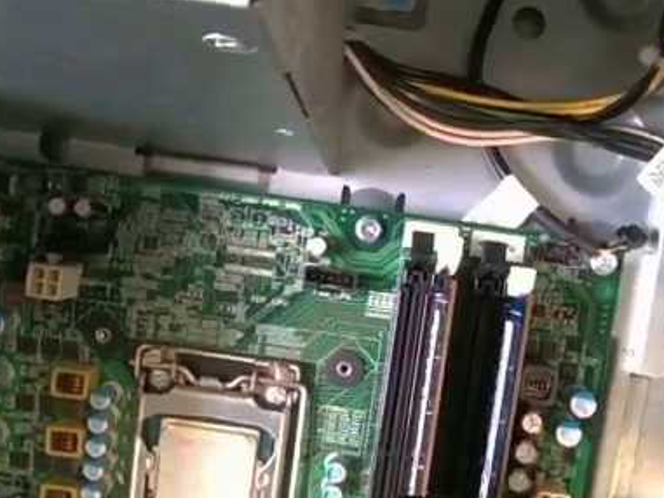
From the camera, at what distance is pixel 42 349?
214 millimetres

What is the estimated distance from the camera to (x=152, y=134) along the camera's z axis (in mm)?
185

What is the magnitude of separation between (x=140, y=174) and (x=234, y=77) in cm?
12.6

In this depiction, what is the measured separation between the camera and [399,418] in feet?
0.668

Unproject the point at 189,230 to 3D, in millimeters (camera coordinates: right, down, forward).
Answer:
(-43, -5, 213)

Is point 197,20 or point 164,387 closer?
point 197,20

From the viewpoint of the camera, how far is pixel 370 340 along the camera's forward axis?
210 millimetres

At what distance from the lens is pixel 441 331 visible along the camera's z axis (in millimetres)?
192

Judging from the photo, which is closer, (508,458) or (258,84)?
(258,84)

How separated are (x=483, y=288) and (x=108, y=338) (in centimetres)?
11.4

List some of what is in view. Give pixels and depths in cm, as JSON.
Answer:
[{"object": "processor socket", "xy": [210, 474], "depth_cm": 20.7}, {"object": "green motherboard", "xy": [248, 286], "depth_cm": 21.2}]

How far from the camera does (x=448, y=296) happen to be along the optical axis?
19.3 cm

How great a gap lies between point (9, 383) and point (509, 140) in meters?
0.172

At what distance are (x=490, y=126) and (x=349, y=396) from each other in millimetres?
92

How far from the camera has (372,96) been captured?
0.720ft

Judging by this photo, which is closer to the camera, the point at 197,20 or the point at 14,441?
the point at 197,20

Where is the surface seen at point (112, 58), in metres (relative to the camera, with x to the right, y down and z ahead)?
(-0.030, -0.026, 0.099)

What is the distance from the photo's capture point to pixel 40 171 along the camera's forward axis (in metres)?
0.215
